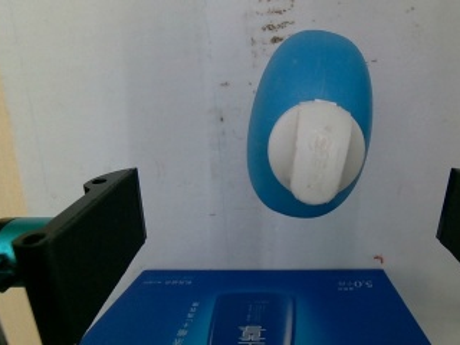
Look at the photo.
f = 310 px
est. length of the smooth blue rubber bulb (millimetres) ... 81
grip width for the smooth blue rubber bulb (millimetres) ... 49
